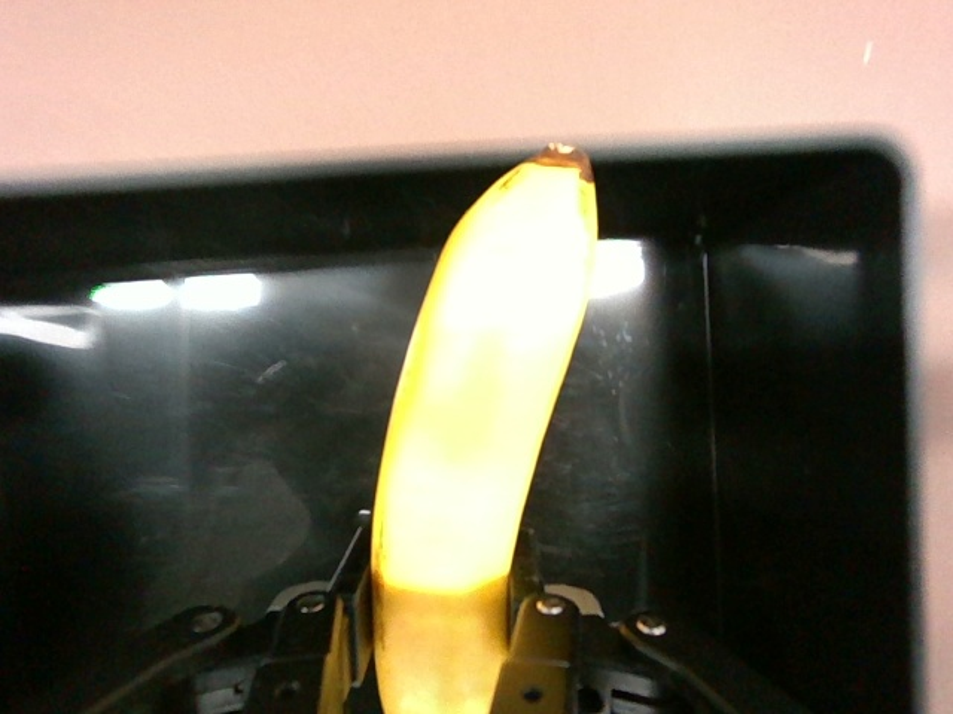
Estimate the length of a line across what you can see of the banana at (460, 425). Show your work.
Actual size ≈ 3.4 cm
Edges: (391, 410), (541, 444)
Size in pixels = sqrt((541 - 391)^2 + (444 - 410)^2) = 154 px
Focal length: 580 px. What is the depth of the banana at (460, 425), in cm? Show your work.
Distance = focal length * actual size / size in pixels = 580 * 3.4 / 154 = 12.8 cm
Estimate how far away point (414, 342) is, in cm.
12.9
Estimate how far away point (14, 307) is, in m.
0.23
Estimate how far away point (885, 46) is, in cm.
23.7
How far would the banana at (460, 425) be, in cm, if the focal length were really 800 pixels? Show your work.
Distance = focal length * actual size / size in pixels = 800 * 3.4 / 154 = 17.7 cm
